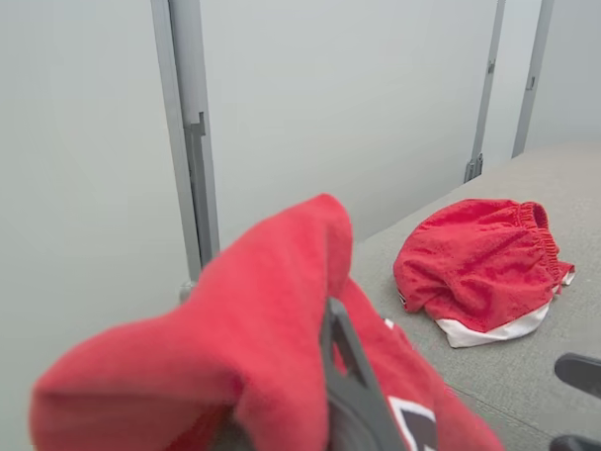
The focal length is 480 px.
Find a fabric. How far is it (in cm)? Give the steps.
Pixel: (481, 273)
Edges: (407, 309), (553, 237)
Apparent size = √((553 - 407)² + (309 - 237)²) = 163 px
Actual size ≈ 15.9 cm
Depth = focal length × actual size / apparent size = 480 × 15.9 / 163 = 46.8 cm
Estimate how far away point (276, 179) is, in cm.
86.9
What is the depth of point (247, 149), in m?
0.794
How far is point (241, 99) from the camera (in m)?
0.749
